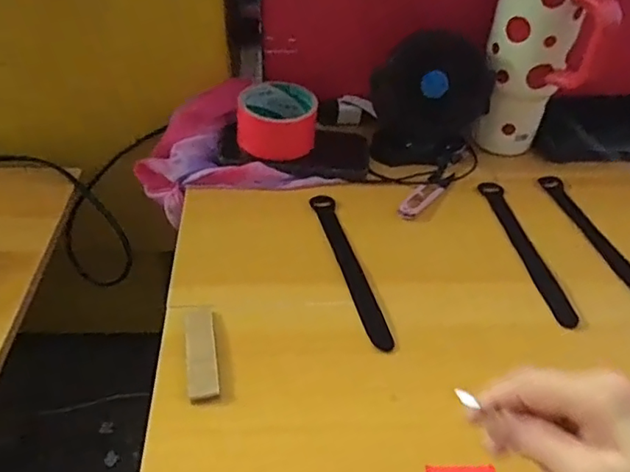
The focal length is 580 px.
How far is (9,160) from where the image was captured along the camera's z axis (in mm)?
700

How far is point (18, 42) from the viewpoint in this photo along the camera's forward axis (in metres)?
0.67

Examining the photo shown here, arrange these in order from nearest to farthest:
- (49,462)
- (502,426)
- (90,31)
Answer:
1. (502,426)
2. (90,31)
3. (49,462)

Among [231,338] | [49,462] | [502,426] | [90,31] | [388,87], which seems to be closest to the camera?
[502,426]

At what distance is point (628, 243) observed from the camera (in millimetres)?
563

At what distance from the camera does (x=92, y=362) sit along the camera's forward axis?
922 mm

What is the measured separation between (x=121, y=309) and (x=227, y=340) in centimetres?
53.6

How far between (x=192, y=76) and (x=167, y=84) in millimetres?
33

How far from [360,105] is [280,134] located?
0.12 metres

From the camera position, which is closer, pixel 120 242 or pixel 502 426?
pixel 502 426

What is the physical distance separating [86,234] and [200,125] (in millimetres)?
206

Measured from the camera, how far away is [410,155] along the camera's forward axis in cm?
65.0

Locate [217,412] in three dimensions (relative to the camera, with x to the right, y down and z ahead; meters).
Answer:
(-0.071, 0.128, 0.417)

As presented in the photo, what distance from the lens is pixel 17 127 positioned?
0.70 meters

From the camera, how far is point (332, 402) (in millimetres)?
430

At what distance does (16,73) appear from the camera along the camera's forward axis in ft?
2.24

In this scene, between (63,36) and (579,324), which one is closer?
(579,324)

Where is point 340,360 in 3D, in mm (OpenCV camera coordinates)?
(20, 99, 456)

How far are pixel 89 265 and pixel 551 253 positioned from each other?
537 mm

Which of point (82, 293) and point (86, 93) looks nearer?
point (86, 93)

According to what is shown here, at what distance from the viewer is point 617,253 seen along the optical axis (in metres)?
0.56

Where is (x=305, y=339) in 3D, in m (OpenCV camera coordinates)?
(-0.008, 0.084, 0.471)

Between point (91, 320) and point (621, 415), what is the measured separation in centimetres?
82.5
